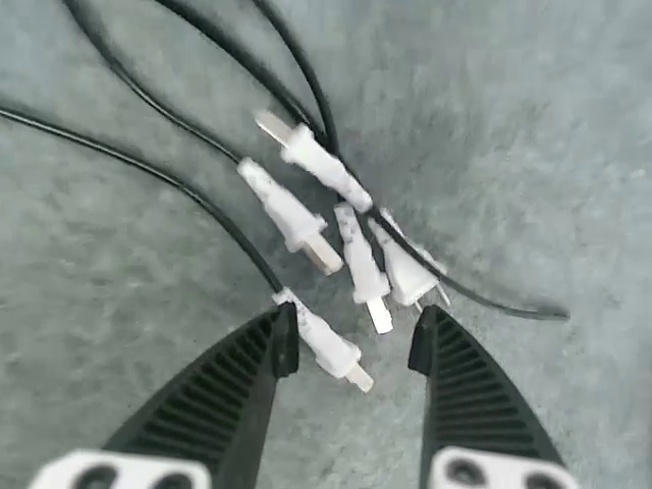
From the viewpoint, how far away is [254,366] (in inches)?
4.13

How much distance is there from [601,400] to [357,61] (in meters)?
0.212

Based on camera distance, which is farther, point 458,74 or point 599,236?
point 599,236

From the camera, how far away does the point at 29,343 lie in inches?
6.52

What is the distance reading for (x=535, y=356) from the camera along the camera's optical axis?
0.749 feet

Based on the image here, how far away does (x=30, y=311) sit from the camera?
165mm

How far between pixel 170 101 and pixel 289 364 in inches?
4.35

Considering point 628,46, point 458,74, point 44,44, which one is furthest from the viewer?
point 628,46

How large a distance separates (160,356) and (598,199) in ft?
0.712

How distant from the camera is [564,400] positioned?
0.236 meters

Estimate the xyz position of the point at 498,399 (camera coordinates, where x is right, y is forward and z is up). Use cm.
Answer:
(3.3, 9.4, -3.2)

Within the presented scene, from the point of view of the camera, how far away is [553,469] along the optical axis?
0.244ft

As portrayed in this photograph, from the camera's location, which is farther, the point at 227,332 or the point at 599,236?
the point at 599,236

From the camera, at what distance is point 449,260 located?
0.211m

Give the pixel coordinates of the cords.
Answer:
[132,82]

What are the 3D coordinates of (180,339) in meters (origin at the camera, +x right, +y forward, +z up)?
(-0.061, 0.180, -0.037)

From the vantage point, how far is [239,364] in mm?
106

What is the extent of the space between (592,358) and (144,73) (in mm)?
246
